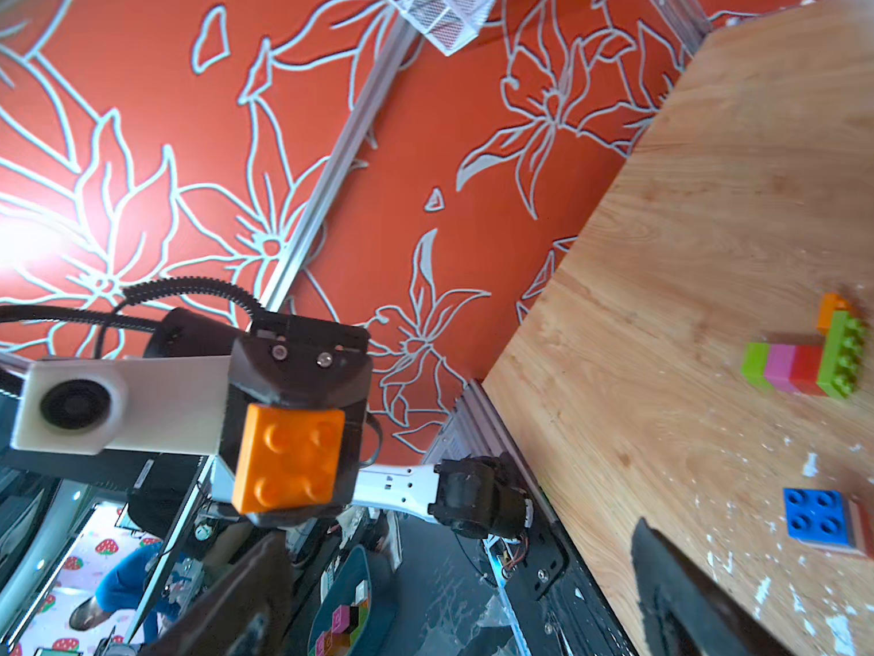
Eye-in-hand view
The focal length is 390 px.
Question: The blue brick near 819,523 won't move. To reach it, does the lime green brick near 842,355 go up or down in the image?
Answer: Down.

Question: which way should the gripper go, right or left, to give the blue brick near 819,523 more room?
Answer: Left.

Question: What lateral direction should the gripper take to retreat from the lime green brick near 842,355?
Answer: Left.

